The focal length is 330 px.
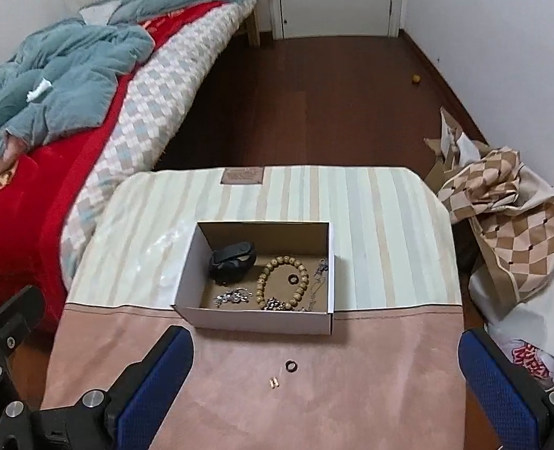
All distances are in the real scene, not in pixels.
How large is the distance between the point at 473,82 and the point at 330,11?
4.323 ft

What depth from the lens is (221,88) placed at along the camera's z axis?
171.7cm

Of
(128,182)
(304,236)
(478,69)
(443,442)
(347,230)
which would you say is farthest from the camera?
(478,69)

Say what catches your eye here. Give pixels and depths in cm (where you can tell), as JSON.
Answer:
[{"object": "cloth-covered bench", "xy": [232, 448], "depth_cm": 30.0}, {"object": "black ring", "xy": [292, 365]}, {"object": "cardboard box", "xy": [253, 319], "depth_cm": 34.7}, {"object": "red-blanketed bed", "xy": [11, 189]}]

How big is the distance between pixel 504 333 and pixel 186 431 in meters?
0.72

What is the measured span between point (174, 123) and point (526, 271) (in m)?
0.93

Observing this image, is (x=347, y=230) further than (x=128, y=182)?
No

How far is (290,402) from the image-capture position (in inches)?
12.90

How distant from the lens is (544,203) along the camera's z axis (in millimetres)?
604

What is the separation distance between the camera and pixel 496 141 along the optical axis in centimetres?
101.3

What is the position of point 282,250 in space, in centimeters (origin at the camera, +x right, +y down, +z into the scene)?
(0.8, 3.4, 44.1)

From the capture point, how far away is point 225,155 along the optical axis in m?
1.33

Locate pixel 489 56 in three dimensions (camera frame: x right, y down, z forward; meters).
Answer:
(0.795, -0.678, 0.938)

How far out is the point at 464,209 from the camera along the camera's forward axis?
66.1 cm

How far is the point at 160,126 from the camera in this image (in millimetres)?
733

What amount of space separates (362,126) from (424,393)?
1233 mm

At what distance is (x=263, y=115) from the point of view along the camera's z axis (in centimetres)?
148.1
